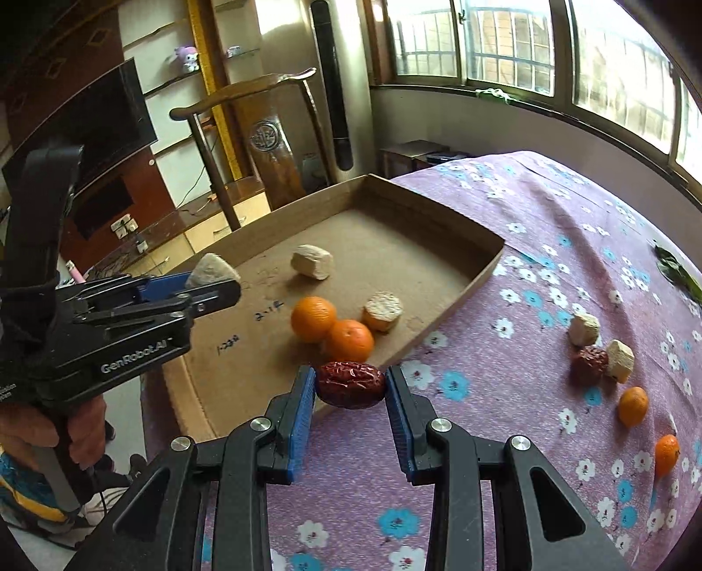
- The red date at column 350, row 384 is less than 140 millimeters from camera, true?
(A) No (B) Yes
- (B) Yes
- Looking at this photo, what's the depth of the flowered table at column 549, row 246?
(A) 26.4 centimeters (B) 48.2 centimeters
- (A) 26.4 centimeters
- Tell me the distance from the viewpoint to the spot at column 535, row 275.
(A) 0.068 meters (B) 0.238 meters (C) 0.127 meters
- (B) 0.238 meters
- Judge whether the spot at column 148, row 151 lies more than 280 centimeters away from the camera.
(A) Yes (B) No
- (B) No
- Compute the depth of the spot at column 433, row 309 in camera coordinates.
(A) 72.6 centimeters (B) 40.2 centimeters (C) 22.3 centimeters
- (C) 22.3 centimeters
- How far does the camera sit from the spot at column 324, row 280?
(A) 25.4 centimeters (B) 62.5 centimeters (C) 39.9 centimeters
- (A) 25.4 centimeters
